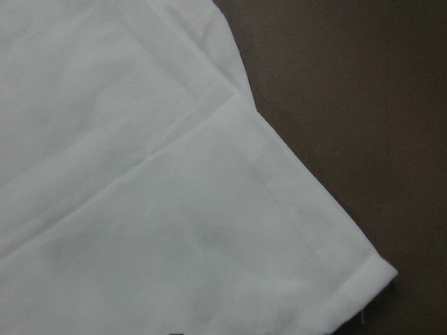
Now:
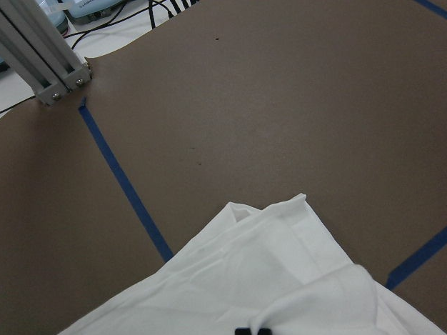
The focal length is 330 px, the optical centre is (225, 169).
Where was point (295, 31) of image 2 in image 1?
out of view
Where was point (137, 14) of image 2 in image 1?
out of view
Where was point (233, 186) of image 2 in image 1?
out of view
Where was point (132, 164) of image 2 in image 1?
out of view
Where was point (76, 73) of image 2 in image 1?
out of view
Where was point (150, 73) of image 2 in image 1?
out of view
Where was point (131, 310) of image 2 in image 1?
out of view
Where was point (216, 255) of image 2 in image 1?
out of view
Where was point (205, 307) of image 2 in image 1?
out of view
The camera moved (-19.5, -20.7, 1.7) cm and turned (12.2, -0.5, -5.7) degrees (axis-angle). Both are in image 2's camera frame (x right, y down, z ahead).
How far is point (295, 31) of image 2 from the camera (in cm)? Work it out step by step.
Same point in image 1: out of view, so can't triangulate
Depth ≈ 39.8 cm
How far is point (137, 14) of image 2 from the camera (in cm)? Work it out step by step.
Same point in image 1: out of view, so can't triangulate
Depth ≈ 62.7 cm
